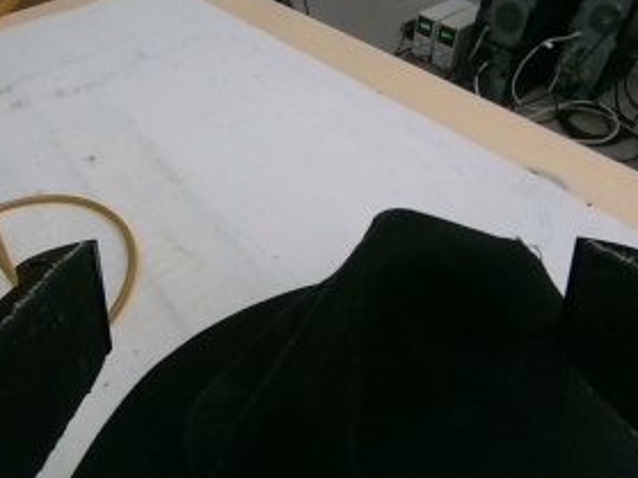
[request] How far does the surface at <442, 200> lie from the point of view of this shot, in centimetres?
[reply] 36.8 cm
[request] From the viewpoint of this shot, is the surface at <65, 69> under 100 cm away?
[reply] yes
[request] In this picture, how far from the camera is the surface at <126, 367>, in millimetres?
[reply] 269 mm
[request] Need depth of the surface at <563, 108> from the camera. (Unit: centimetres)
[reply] 163.5 cm
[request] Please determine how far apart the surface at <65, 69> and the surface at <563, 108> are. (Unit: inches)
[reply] 61.4 in
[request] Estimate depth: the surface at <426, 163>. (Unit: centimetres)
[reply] 39.7 cm
